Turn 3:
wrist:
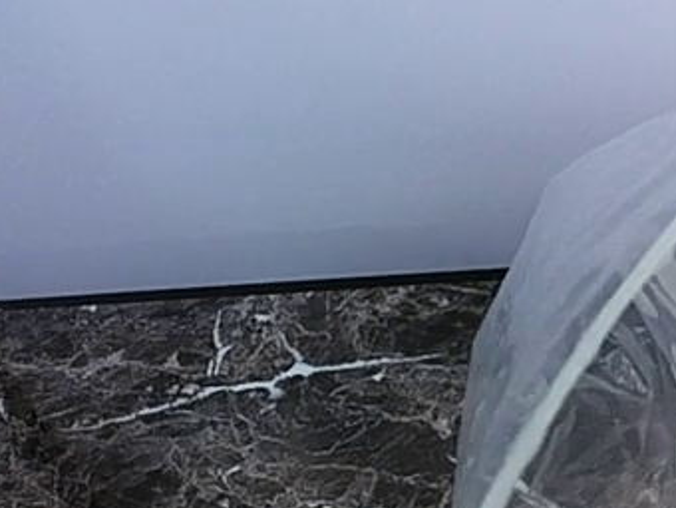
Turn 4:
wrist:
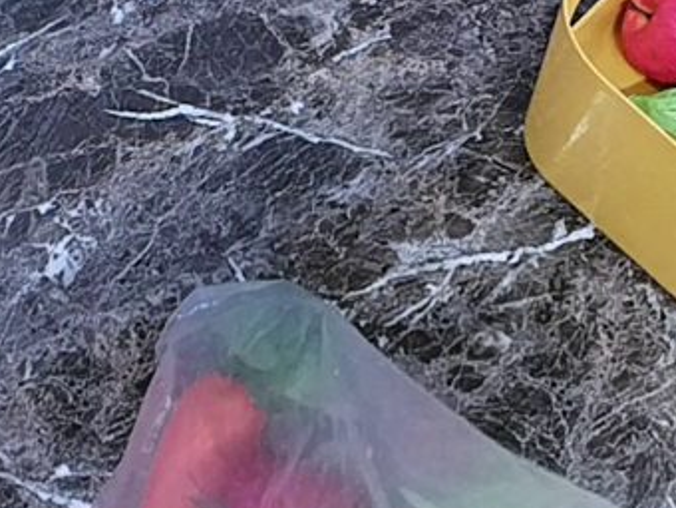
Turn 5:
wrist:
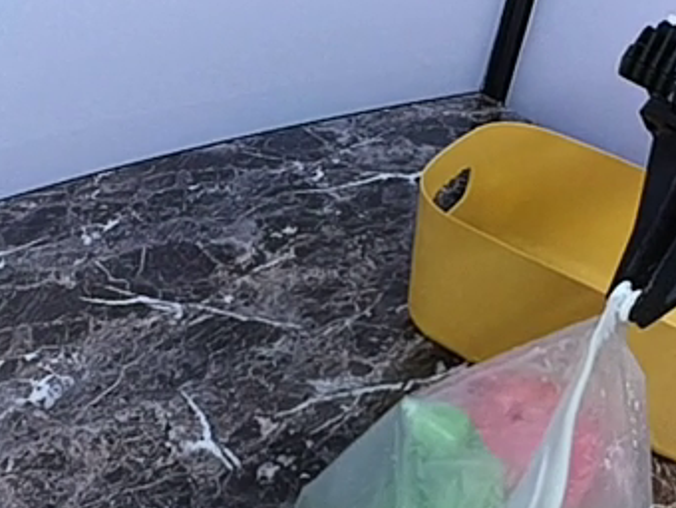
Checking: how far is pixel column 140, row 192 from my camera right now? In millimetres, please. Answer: 621 millimeters.
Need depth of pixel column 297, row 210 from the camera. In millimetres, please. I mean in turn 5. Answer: 629 millimeters.
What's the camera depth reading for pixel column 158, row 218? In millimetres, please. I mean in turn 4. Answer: 366 millimeters.
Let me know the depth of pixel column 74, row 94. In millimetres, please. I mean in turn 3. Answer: 507 millimeters.
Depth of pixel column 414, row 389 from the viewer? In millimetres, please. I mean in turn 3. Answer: 468 millimeters.
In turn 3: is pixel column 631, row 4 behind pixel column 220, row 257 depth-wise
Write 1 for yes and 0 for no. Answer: 0
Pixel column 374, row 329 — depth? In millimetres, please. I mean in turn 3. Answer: 517 millimeters.
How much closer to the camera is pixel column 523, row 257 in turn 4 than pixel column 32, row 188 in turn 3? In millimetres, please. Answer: 196 millimeters.
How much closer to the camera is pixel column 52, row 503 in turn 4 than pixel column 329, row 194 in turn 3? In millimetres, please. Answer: 239 millimeters.
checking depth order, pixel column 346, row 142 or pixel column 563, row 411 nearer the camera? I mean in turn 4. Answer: Pixel column 563, row 411.
